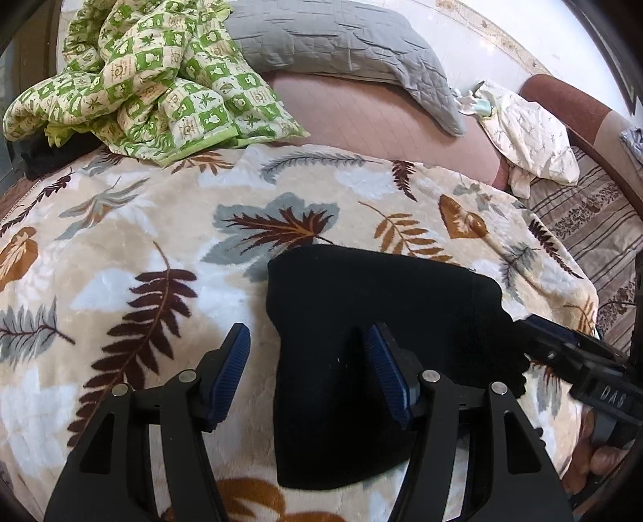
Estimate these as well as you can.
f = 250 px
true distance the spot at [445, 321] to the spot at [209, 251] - 20.9 centimetres
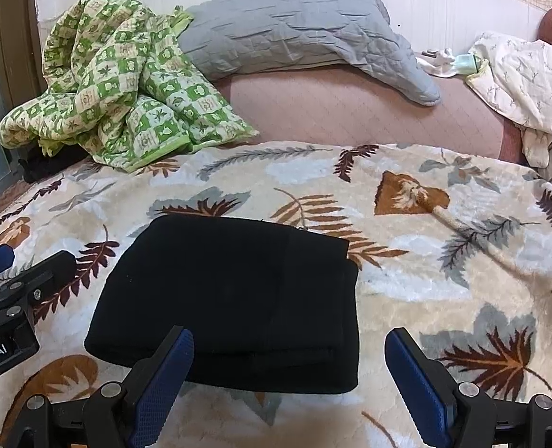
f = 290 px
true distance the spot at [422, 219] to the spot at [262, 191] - 22.6 centimetres
